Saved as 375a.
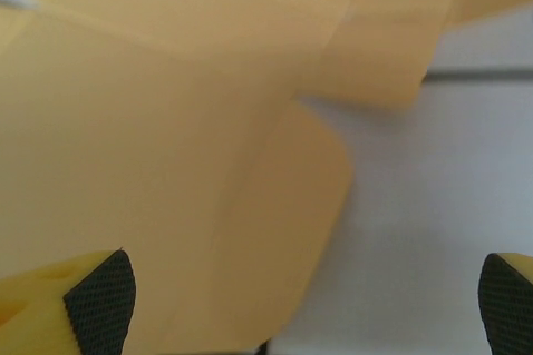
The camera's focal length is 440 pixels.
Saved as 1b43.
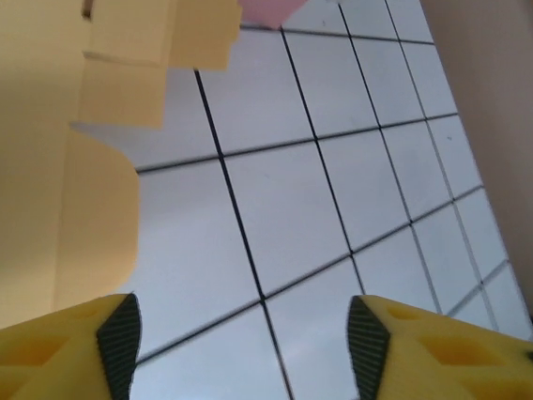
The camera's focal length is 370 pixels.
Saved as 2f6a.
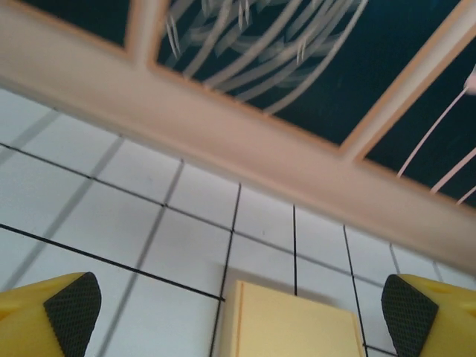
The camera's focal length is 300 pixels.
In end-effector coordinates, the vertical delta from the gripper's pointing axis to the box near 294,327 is 20.1 cm down.
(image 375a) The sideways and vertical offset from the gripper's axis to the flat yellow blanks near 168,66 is 5.8 cm to the left and 0.7 cm up.
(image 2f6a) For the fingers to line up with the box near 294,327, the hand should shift 5.8 cm to the right.
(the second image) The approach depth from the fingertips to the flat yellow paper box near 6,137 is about 10.4 cm.
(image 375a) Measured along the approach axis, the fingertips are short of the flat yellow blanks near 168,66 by 10.7 cm.
